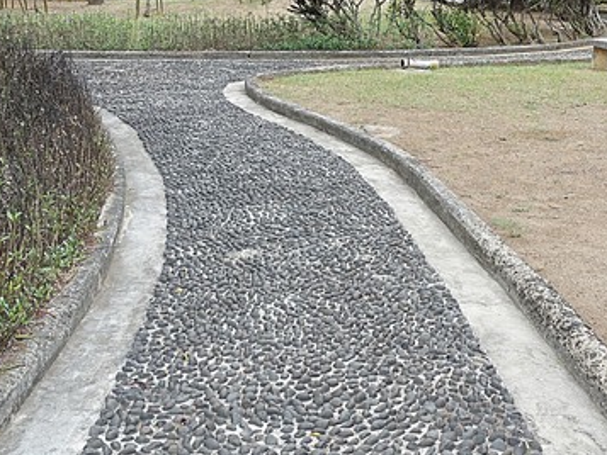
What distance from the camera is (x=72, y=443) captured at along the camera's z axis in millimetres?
2514

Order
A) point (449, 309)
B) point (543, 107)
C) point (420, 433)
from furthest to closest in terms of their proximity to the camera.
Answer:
point (543, 107), point (449, 309), point (420, 433)

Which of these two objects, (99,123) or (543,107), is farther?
(543,107)

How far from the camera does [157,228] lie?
15.3 ft

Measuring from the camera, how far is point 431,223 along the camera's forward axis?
4793mm

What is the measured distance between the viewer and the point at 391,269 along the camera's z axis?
3.98 meters

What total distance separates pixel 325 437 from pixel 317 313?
3.18 ft

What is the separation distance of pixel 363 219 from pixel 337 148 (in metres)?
2.04

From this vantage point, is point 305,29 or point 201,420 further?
point 305,29

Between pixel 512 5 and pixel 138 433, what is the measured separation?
42.6ft

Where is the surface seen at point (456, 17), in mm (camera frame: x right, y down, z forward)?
(2446, -3360, 13546)

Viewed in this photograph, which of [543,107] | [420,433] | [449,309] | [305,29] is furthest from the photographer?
[305,29]

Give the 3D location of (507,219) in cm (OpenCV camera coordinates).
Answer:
(113, -4, 468)

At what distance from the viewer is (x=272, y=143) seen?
22.1ft

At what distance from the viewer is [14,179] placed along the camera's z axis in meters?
3.85

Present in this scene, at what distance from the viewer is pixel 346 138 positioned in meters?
6.99

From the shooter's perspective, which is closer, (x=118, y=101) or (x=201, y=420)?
(x=201, y=420)

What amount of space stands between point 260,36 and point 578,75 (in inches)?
200

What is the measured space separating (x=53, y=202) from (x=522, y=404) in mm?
2332

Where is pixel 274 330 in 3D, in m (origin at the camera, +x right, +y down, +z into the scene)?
(-0.11, 0.40, 3.30)

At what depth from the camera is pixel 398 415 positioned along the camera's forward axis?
265 centimetres

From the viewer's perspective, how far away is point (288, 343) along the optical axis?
318cm

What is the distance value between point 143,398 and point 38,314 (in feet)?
2.14
